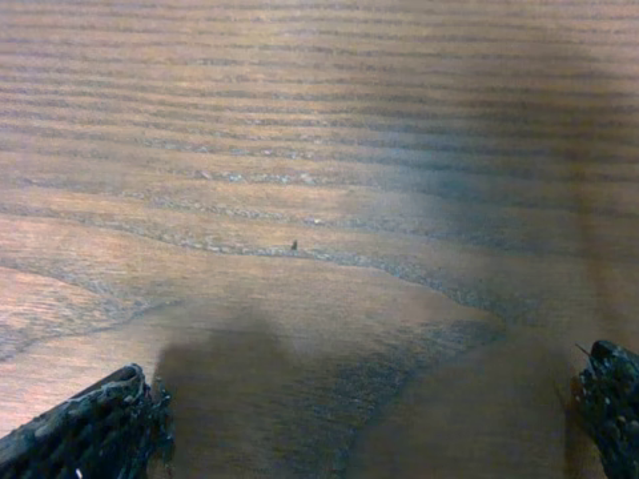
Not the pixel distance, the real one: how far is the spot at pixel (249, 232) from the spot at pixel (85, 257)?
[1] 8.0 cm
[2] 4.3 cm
[2]
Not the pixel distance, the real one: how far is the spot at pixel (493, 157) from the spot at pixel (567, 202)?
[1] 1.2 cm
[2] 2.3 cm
[2]
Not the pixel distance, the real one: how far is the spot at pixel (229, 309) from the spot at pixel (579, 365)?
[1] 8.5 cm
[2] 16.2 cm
[1]
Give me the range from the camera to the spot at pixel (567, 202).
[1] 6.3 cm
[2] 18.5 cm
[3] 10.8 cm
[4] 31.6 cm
[3]
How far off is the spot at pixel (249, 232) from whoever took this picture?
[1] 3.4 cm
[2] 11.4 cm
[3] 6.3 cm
[2]
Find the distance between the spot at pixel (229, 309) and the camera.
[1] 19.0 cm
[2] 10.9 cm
[2]
